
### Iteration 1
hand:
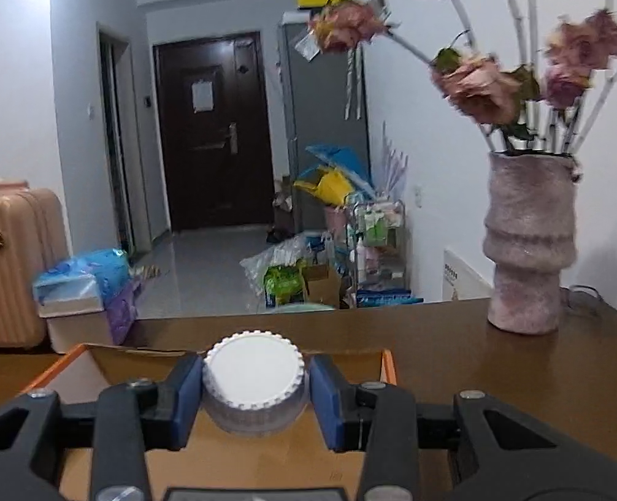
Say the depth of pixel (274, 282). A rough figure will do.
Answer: Roughly 9 feet.

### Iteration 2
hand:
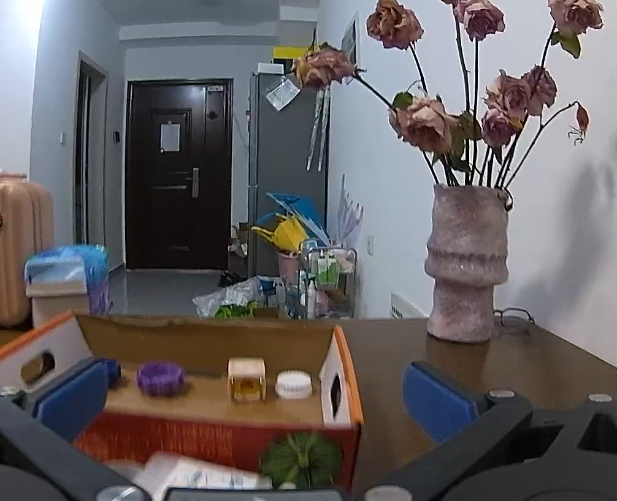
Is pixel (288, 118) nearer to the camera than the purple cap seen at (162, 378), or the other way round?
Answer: The purple cap seen at (162, 378).
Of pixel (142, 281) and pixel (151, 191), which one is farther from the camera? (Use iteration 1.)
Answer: Pixel (151, 191).

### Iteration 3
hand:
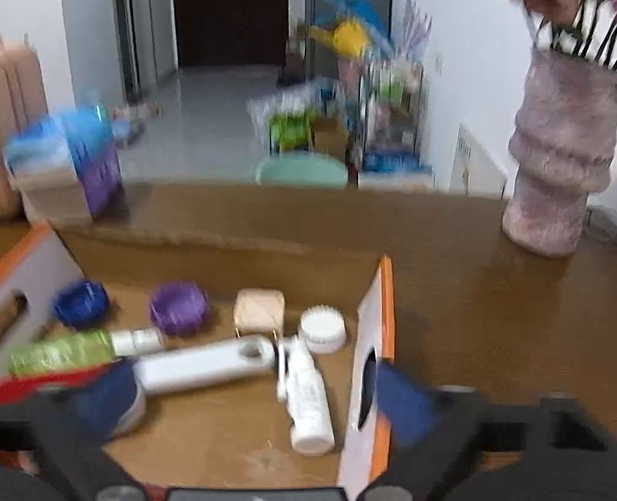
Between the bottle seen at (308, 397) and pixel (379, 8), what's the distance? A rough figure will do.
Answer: Roughly 9 feet.
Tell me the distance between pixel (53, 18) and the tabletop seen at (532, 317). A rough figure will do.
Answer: Roughly 9 feet.

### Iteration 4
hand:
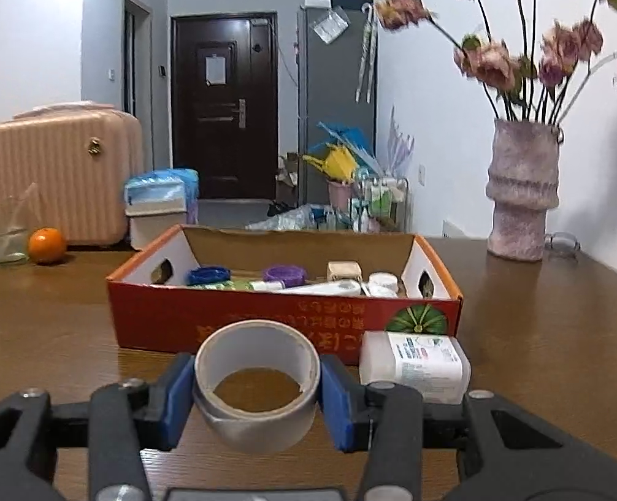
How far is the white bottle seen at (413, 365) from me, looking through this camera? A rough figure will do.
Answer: Roughly 1 foot.
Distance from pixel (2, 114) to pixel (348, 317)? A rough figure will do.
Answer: Roughly 10 feet.
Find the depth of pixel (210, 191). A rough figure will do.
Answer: Roughly 16 feet.
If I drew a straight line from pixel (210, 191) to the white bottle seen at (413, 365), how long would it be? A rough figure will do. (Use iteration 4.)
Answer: Roughly 16 feet.
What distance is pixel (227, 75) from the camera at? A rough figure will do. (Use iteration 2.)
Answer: Roughly 15 feet.

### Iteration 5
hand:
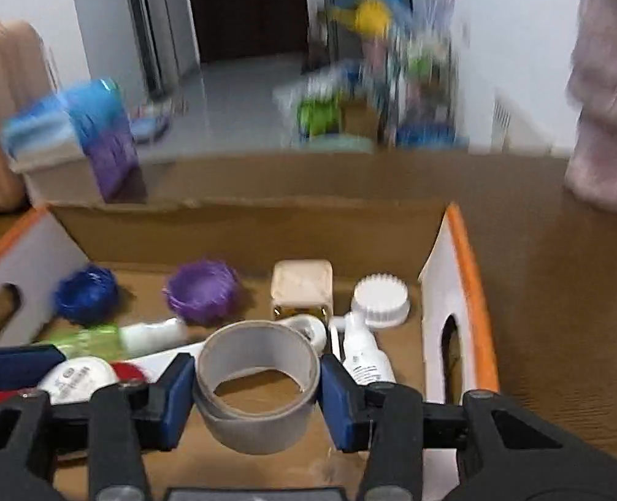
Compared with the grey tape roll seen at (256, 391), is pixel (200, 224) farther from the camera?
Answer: Yes.
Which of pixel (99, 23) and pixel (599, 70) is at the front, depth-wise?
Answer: Pixel (599, 70).

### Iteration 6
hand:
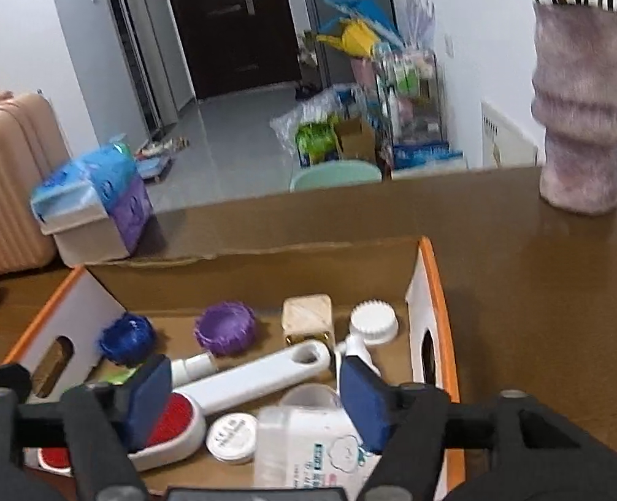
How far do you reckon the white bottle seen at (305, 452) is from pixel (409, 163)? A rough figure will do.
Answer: Roughly 6 feet.
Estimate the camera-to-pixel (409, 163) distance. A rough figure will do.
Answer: Roughly 6 feet.
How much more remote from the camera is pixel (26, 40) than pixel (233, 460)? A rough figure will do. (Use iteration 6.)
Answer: Roughly 6 feet.
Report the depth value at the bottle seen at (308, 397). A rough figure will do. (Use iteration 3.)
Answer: Roughly 1 foot.
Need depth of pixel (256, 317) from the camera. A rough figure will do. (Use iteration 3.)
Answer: Roughly 1 foot.
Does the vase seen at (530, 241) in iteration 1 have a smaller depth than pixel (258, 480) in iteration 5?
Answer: No.
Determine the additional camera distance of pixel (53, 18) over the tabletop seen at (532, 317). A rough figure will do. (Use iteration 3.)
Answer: Roughly 6 feet.
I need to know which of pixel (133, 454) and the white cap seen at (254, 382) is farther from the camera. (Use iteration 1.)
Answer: The white cap seen at (254, 382).
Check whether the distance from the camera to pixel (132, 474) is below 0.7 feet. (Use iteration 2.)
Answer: No.
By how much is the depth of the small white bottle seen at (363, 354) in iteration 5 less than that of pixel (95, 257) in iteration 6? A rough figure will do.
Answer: 1 foot.
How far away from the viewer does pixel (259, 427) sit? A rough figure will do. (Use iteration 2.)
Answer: Roughly 1 foot.
